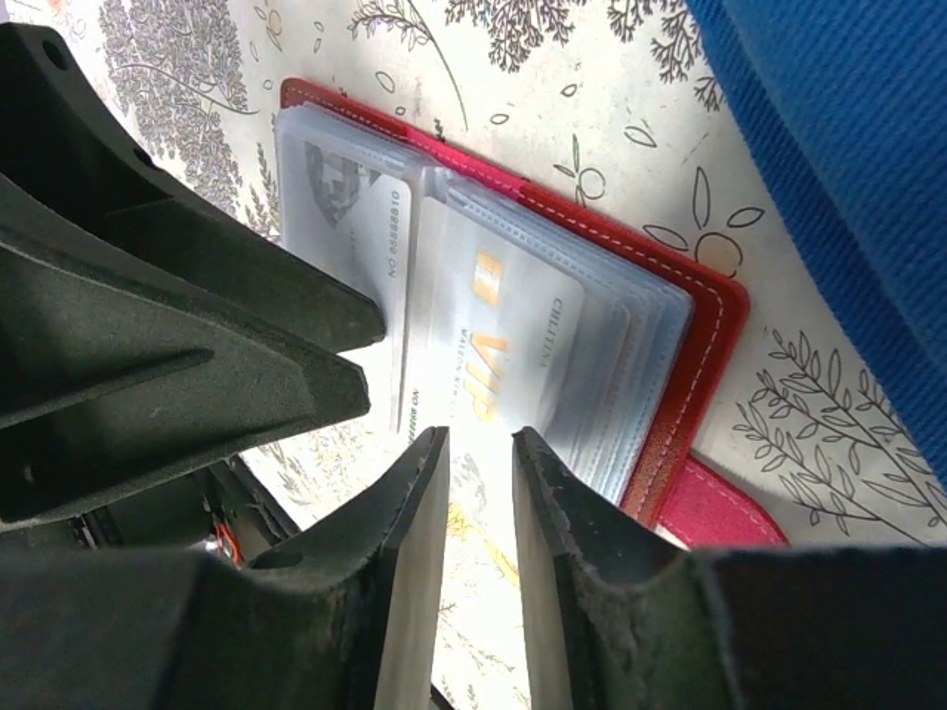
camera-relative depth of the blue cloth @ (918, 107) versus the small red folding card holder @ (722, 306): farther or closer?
closer
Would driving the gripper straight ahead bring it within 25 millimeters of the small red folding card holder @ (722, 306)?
no
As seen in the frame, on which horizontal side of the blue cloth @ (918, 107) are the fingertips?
left
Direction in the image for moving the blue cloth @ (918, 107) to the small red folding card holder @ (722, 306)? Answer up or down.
down
